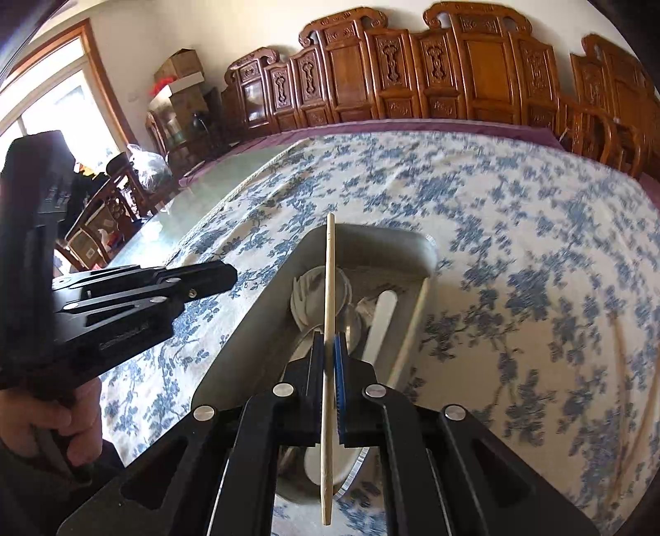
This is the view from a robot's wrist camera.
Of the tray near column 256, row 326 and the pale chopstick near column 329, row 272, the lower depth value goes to the pale chopstick.
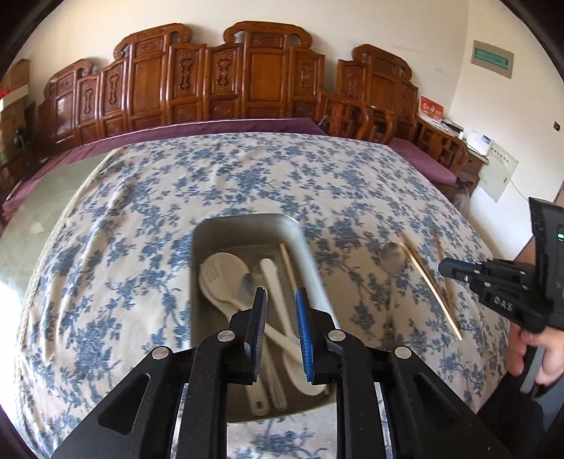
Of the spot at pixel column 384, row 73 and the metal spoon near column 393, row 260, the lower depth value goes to the metal spoon near column 393, row 260.
